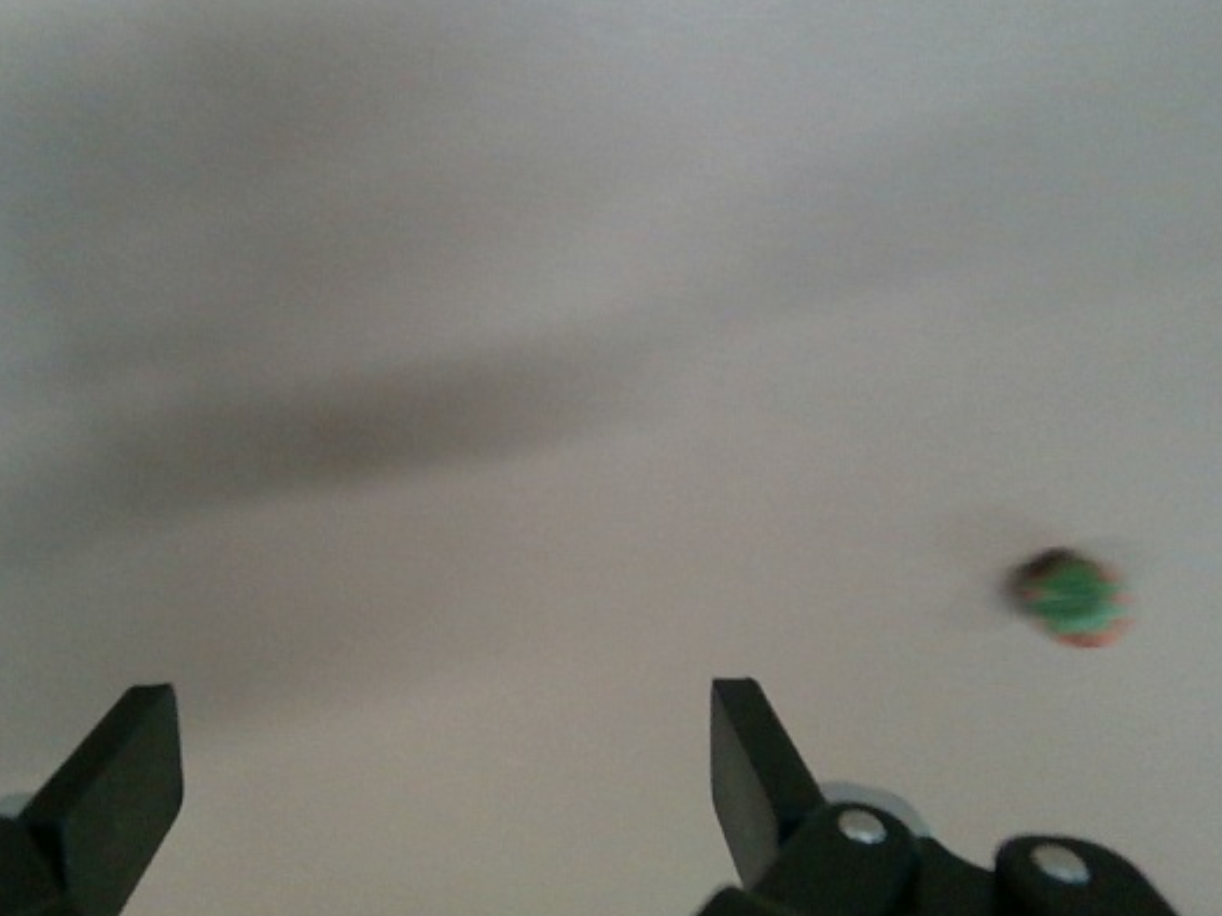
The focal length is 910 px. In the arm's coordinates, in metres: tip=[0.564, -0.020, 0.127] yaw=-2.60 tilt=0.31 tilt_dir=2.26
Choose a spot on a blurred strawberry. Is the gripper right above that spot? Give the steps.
Blurred strawberry: at (1066, 599)
Spot straight below the gripper: (445, 378)
Offset right in the image ≈ 0.217 m
Offset up in the image ≈ -0.087 m
Image right, in the arm's axes = (cos(yaw), sin(yaw)) = (cos(-2.60), sin(-2.60)) = (-0.857, -0.516)
Image up, in the arm's axes = (-sin(yaw), cos(yaw)) = (0.516, -0.857)
Move = offset right * image right + offset up * image up = 0.217 * (-0.857, -0.516) + (-0.087) * (0.516, -0.857) = (-0.231, -0.037) m
Target = tip + move = (0.564, -0.020) + (-0.231, -0.037) = (0.333, -0.057) m
Distance to move = sqrt((-0.231)^2 + (-0.037)^2) = 0.234 m
Lined up (within 0.02 m)? 0.234 >= 0.02, so no
